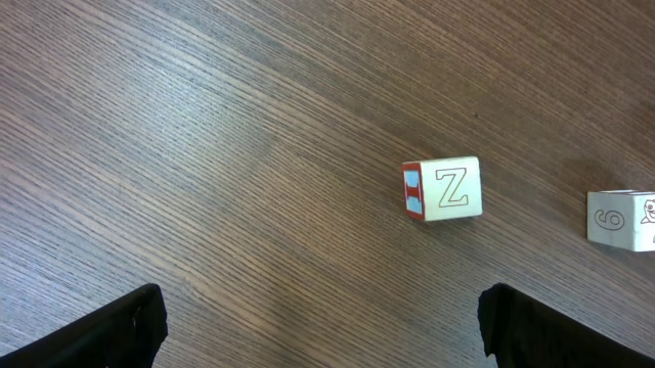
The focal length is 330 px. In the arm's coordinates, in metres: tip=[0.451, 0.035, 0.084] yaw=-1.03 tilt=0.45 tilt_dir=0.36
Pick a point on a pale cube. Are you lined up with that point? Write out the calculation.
Pale cube: pixel (442, 180)
Going straight down, the gripper lands at: (312, 241)
Error right in the picture ≈ 0.062 m
Error up in the picture ≈ 0.036 m
Picture right, in the arm's axes = (cos(yaw), sin(yaw)) = (cos(-1.03), sin(-1.03)) = (0.515, -0.857)
Picture up, in the arm's axes = (-sin(yaw), cos(yaw)) = (0.857, 0.515)
Move = error right * picture right + error up * picture up = 0.062 * (0.515, -0.857) + 0.036 * (0.857, 0.515) = (0.063, -0.035) m
Goal = tip + move = (0.451, 0.035) + (0.063, -0.035) = (0.514, 0.000) m
Length of the move = sqrt(0.063^2 + (-0.035)^2) = 0.072 m
Lined up (within 0.02 m)? 0.072 >= 0.02, so no
